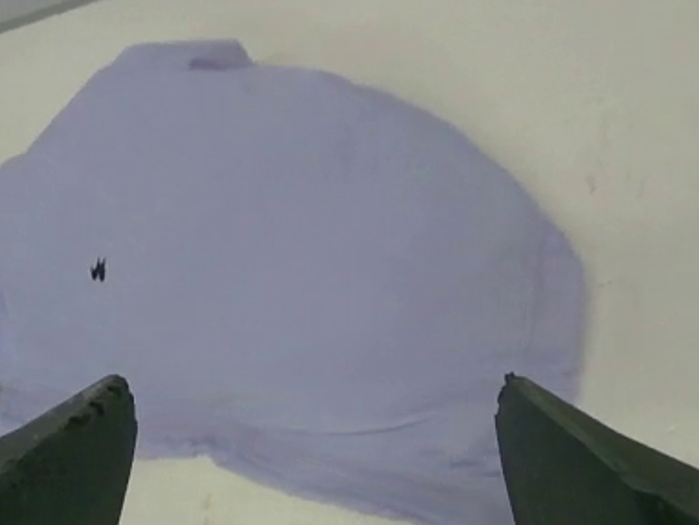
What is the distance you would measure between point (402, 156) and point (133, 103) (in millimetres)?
177

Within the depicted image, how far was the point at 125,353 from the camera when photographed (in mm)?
455

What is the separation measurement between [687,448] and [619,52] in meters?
0.26

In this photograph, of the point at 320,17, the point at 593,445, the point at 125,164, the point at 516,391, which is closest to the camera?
the point at 593,445

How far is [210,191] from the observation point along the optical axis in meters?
0.43

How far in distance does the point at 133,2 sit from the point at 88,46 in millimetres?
65

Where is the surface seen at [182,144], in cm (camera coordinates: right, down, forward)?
(-10.3, -7.2, 44.0)

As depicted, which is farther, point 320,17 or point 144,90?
point 320,17

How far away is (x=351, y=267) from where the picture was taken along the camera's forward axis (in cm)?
41.1

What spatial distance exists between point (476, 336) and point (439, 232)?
0.06 metres

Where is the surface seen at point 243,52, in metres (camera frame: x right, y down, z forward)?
(-0.078, -0.153, 0.529)

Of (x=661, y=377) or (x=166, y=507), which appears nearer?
(x=661, y=377)

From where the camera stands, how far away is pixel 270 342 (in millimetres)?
415

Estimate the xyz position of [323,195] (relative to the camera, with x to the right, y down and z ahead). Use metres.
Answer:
(-0.015, -0.039, 0.420)

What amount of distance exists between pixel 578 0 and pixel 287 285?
29.0 centimetres

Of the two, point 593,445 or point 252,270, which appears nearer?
point 593,445

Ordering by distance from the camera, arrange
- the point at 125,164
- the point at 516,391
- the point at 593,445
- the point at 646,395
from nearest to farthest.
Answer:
the point at 593,445 < the point at 516,391 < the point at 646,395 < the point at 125,164

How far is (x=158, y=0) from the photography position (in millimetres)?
721

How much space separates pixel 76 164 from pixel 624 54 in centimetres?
36.6

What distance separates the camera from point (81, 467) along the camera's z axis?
110mm

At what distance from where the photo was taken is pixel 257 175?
427 mm

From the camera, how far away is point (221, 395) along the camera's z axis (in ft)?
1.43

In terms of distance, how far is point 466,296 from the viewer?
40.8 centimetres
